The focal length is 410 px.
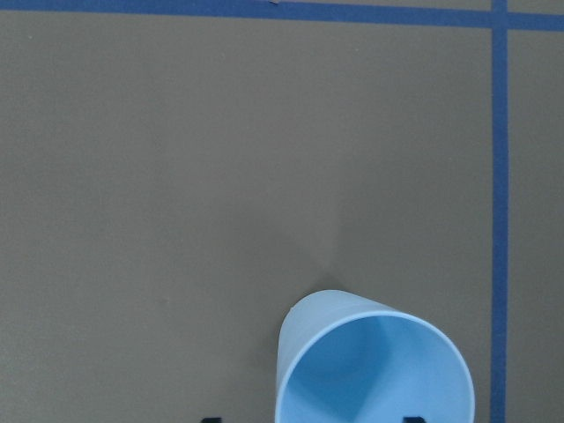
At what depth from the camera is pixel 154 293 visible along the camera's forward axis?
0.740ft

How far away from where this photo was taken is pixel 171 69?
0.730ft

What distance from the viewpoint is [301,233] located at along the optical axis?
23.3 cm

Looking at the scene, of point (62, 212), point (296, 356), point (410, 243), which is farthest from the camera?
point (410, 243)

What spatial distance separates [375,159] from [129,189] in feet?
0.456

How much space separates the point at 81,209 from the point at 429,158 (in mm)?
198

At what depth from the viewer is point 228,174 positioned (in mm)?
228

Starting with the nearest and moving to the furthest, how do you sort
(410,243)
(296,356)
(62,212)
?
(296,356) → (62,212) → (410,243)

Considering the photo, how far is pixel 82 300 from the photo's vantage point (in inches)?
8.73

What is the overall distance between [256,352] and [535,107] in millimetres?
220

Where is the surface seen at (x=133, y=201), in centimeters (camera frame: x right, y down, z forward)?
(-8.1, -0.6, 22.3)

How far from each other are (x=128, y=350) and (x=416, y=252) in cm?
17.2

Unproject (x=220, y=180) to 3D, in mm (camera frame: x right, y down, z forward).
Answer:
(-34, -18, 227)

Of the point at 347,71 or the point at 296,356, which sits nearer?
the point at 296,356

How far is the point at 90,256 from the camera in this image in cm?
22.1

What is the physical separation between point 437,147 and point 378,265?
7.7cm

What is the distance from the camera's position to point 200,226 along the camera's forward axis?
0.227 m

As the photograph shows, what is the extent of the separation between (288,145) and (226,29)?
7.2 centimetres

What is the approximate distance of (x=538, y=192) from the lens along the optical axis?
0.812 feet

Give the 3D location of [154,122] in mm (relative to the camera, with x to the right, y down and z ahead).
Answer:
(-69, -50, 223)

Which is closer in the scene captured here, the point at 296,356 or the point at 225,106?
the point at 296,356

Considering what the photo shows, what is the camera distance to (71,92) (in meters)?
0.218
